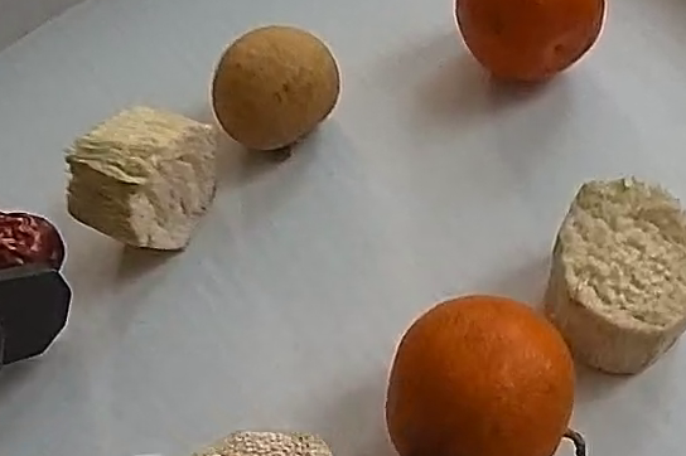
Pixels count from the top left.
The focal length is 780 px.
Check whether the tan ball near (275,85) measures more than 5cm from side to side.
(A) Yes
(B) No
(B) No
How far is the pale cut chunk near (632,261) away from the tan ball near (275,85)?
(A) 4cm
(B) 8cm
(B) 8cm
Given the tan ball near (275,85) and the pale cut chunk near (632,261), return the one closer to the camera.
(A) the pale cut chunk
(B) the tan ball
(A) the pale cut chunk
